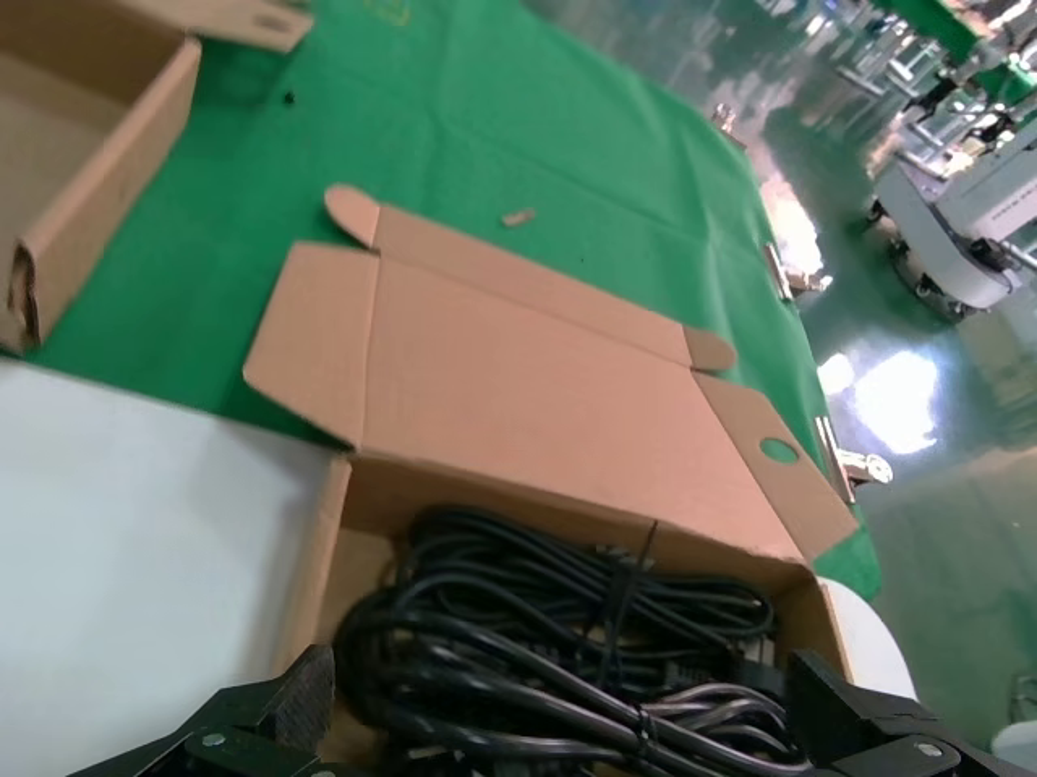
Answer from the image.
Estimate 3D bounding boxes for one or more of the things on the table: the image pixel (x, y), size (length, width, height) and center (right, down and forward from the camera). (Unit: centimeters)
open cardboard box: [451, 366]; [31.6, 26.7, 4.9]; [3.0, 0.8, 33.9] cm

